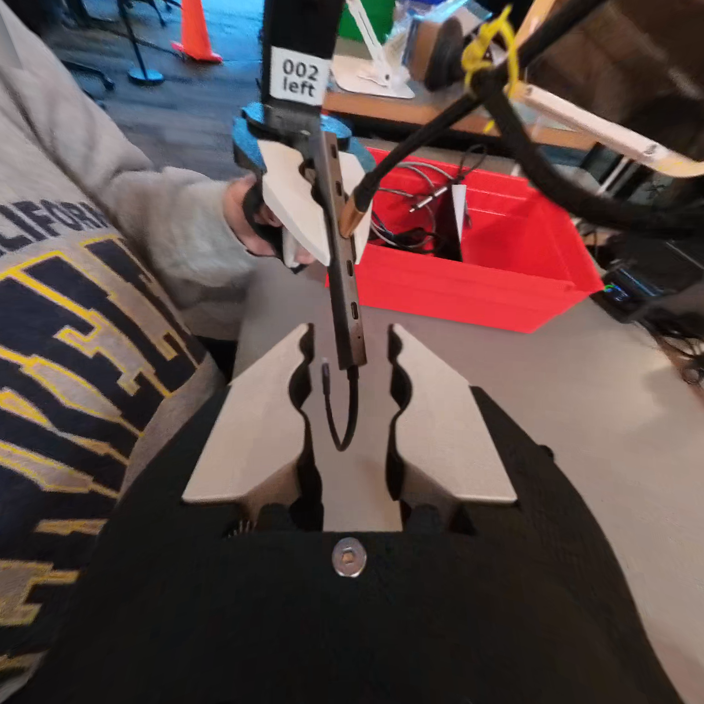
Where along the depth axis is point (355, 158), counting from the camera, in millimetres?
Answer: 197 mm.
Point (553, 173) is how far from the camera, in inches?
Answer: 2.7 in.
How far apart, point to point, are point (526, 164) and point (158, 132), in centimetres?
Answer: 255.8 cm.
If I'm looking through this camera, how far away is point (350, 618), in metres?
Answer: 0.043 m.
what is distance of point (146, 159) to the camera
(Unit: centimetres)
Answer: 32.9 cm.
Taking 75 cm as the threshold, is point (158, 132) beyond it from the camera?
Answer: Yes.
